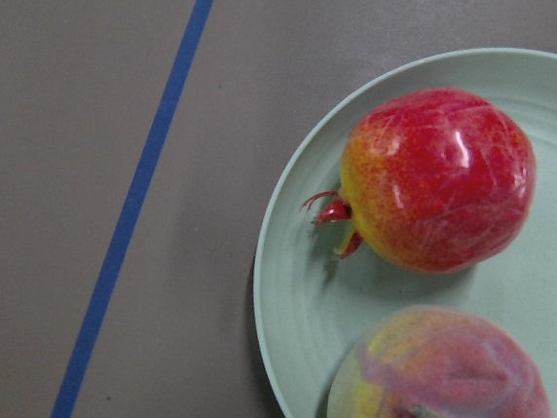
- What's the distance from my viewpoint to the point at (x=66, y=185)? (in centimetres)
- ~24.7 centimetres
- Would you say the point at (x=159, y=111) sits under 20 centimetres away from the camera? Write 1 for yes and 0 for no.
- 0
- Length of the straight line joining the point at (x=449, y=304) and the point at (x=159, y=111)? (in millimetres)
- ~183 millimetres
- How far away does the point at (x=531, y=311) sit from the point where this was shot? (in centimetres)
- ~21.3 centimetres
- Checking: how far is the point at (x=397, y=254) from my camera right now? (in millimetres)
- ~177 millimetres
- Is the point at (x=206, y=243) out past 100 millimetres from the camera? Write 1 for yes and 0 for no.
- 1
